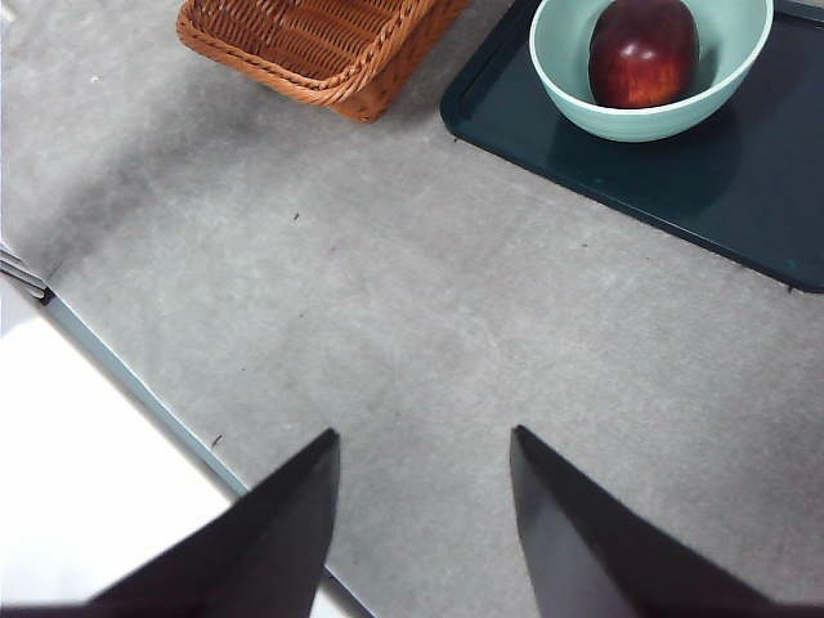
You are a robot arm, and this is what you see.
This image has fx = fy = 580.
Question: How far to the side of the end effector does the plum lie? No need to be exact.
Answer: right: 11 cm

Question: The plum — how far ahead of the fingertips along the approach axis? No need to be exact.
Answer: 22 cm

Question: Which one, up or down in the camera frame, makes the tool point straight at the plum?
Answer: up

